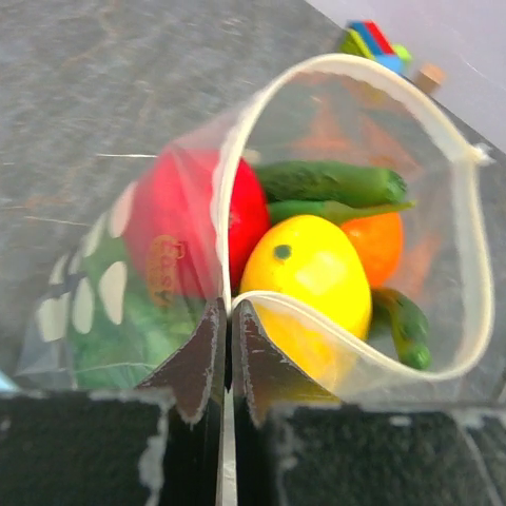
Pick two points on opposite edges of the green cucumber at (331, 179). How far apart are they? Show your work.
Real size ≈ 1.6 cm
Edges: (330, 199), (332, 161)
Size in the image = √((332 − 330)² + (199 − 161)²) = 38 px
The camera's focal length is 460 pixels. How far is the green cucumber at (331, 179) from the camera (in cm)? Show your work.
Depth = focal length × real size / size in the image = 460 × 1.6 / 38 = 19.4 cm
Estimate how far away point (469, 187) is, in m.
0.196
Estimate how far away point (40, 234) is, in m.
0.373
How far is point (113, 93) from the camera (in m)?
0.464
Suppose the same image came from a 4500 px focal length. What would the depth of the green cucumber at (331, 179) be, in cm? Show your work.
Depth = focal length × real size / size in the image = 4500 × 1.6 / 38 = 189.5 cm
